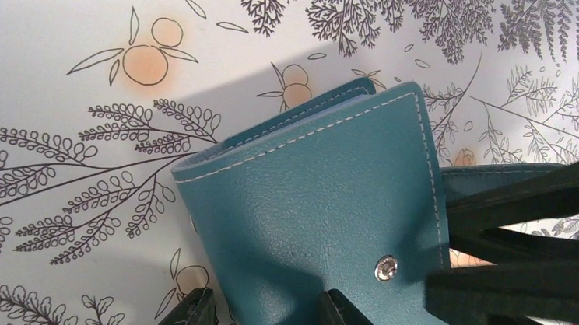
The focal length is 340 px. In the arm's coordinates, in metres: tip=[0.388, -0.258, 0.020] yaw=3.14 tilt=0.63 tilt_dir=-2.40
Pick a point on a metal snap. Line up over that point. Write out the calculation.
Metal snap: pixel (387, 264)
Spot straight below the gripper: (267, 307)
Gap right in the image ≈ 0.036 m
Gap up in the image ≈ 0.010 m
Image right, in the arm's axes = (cos(yaw), sin(yaw)) = (cos(3.14), sin(3.14)) = (-1.000, 0.002)
Image up, in the arm's axes = (-sin(yaw), cos(yaw)) = (-0.002, -1.000)
Move = gap right × image right + gap up × image up = 0.036 × (-1.000, 0.002) + 0.010 × (-0.002, -1.000) = (-0.036, -0.010) m
New position = tip + move = (0.388, -0.258) + (-0.036, -0.010) = (0.352, -0.268) m
Length of the move = √((-0.036)² + (-0.010)²) = 0.037 m
Already lined up (within 0.02 m)? 0.037 ≥ 0.02, so no
